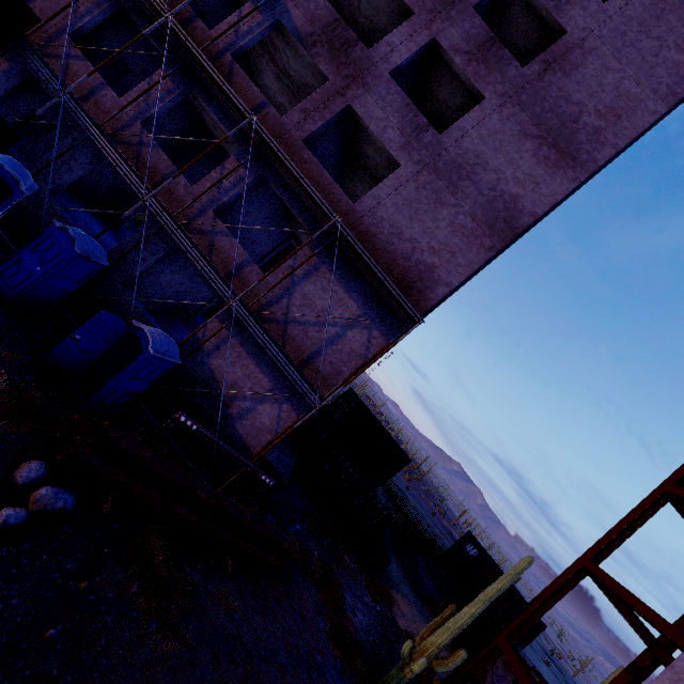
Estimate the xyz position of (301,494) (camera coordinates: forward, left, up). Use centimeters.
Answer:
(1689, 198, -752)

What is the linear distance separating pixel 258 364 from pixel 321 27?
40.3 feet

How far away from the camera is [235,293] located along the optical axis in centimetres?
1160

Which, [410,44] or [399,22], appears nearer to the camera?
[410,44]

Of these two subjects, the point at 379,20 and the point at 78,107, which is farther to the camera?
the point at 379,20

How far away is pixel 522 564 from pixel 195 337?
1287 cm

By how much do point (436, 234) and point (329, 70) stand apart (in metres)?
7.02

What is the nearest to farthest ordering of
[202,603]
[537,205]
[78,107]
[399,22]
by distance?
[202,603]
[78,107]
[537,205]
[399,22]

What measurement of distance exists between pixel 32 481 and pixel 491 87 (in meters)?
17.1

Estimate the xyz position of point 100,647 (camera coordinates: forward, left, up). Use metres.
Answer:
(5.26, 3.71, -4.69)

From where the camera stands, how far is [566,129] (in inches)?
488

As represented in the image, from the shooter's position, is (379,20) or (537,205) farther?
(379,20)

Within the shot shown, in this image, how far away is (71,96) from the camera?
10867 mm

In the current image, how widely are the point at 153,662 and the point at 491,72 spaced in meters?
18.6

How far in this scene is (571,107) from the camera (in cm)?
1245

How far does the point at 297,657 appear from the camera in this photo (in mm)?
8688

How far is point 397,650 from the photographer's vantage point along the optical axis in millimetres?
14062

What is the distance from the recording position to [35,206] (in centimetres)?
1156

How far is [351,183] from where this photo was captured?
1838 centimetres

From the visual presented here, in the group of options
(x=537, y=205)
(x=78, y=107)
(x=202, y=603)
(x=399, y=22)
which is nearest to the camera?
(x=202, y=603)

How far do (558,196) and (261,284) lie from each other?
11.1 metres

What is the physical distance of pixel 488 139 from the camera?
1230cm

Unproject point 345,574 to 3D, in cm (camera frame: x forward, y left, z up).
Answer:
(1459, -16, -992)
